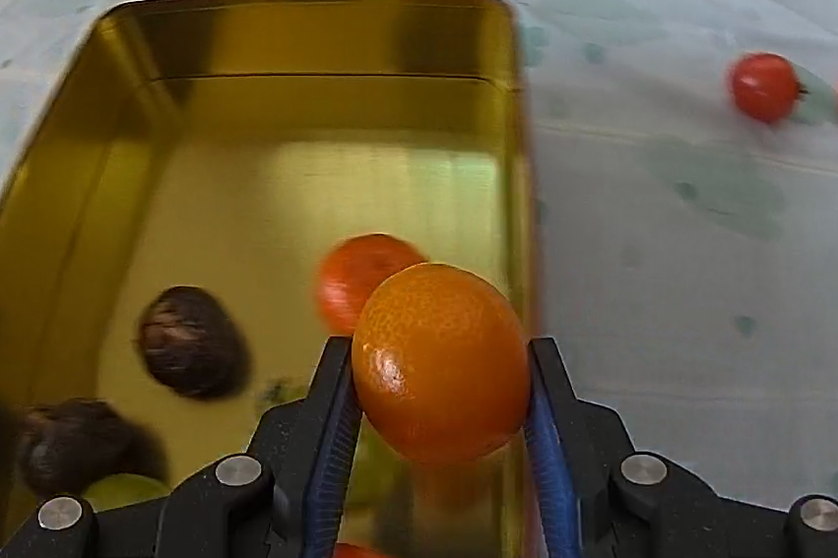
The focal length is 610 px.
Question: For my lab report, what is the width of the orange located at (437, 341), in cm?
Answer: 3.1 cm

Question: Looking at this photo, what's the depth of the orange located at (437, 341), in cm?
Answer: 10.4 cm

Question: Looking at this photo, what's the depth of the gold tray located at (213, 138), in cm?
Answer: 24.4 cm

